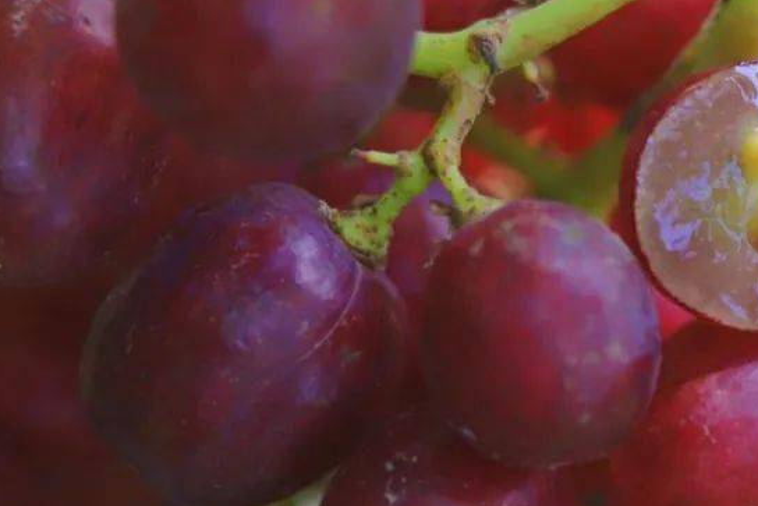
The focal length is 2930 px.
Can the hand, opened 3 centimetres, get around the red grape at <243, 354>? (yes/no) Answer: Yes
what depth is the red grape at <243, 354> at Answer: 20.5 centimetres
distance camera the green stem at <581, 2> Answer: 20.3 centimetres
